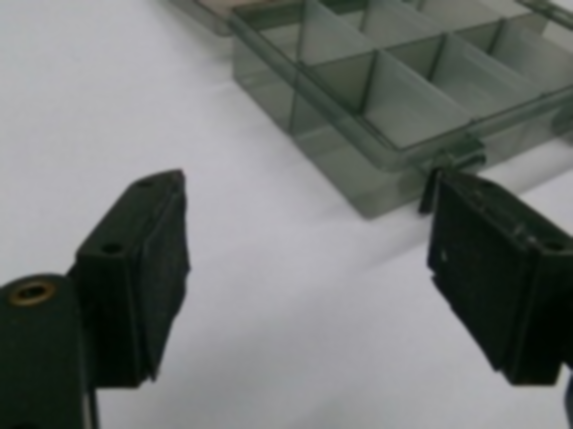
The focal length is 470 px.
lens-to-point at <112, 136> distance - 23 cm
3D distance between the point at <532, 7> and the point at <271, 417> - 30 cm
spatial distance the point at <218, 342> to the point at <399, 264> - 8 cm
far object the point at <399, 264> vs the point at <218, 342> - the point at <399, 264>
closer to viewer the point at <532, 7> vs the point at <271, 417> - the point at <271, 417>
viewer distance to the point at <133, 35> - 29 cm
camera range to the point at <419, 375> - 16 cm
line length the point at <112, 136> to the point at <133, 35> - 10 cm
